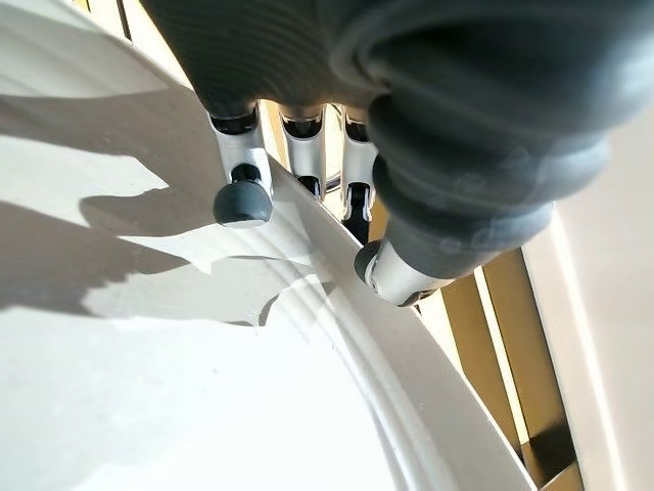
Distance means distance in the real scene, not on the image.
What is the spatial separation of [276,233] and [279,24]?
0.295 ft

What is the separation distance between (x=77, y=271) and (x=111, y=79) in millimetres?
90

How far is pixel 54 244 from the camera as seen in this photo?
0.16m

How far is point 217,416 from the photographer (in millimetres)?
126

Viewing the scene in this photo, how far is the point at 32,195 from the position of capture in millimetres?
167

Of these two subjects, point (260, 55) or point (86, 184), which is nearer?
point (260, 55)

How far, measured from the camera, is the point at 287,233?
0.478 feet

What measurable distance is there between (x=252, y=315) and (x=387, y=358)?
6.0 centimetres

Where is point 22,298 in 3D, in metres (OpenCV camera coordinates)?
(-0.149, 0.016, 0.153)

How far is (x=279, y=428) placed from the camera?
0.13m

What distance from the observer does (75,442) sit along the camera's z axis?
0.12 m

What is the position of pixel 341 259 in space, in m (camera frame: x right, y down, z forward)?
(0.003, -0.002, 0.139)

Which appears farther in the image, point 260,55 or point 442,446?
point 442,446

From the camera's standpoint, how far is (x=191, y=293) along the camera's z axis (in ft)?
0.44

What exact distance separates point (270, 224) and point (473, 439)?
0.389ft

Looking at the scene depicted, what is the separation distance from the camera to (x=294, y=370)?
135 millimetres

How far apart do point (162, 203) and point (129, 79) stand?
0.06 meters

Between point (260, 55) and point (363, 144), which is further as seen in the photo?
point (363, 144)

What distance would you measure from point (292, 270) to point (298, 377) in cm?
4.6

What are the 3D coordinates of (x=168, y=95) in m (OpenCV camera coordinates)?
(-0.074, -0.075, 0.143)

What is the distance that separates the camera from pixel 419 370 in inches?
4.76
